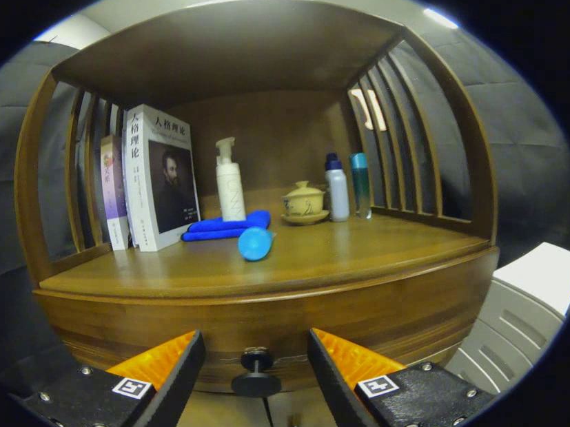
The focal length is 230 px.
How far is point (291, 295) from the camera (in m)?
0.149
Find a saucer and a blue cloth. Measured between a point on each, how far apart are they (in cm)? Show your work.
Saucer: at (300, 220), depth ≈ 37.3 cm
Blue cloth: at (211, 228), depth ≈ 36.2 cm
Offset across the image ≈ 14.8 cm
Depth offset = 37.3 - 36.2 = 1.1 cm
Straight-line distance = sqrt(offset across the image^2 + depth offset^2) = sqrt(14.8^2 + 1.1^2) = 14.8 cm
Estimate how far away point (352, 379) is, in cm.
7.7
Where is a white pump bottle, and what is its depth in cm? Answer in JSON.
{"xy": [230, 193], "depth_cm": 38.8}
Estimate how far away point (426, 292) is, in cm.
13.9
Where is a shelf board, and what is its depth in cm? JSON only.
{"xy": [325, 255], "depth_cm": 20.7}
